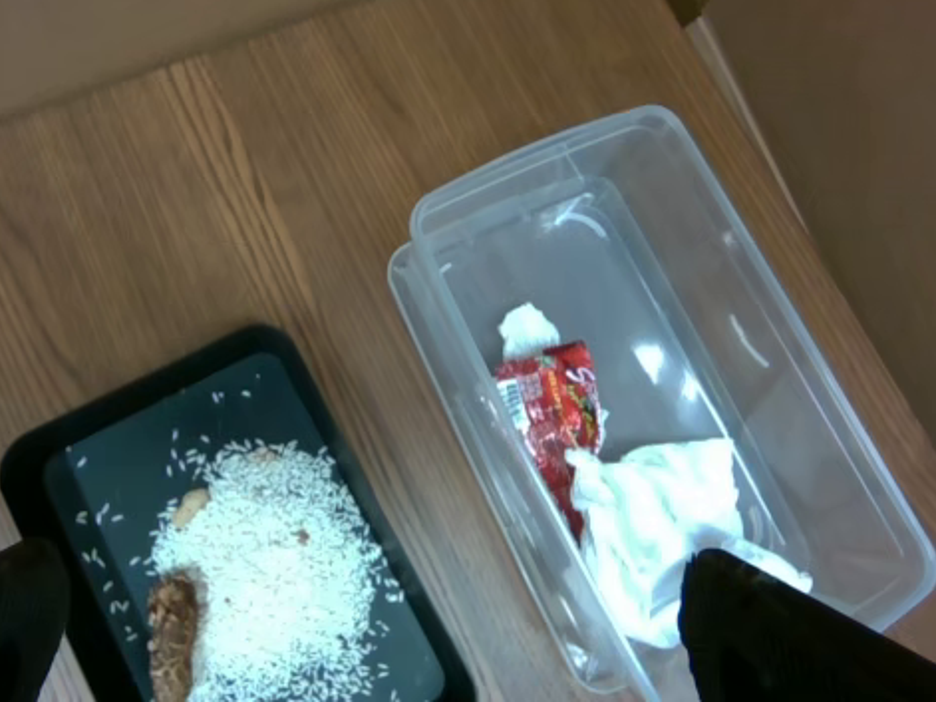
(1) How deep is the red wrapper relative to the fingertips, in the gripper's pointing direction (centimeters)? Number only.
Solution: 28.6
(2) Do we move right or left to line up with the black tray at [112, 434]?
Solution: left
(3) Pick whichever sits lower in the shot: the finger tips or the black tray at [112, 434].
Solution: the finger tips
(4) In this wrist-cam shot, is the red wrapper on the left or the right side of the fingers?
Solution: right
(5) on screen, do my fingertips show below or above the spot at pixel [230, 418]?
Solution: below
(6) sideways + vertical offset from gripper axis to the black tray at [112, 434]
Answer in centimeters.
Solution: 16.7 left, 15.6 down
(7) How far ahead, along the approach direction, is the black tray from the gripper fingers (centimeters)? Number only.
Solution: 26.8
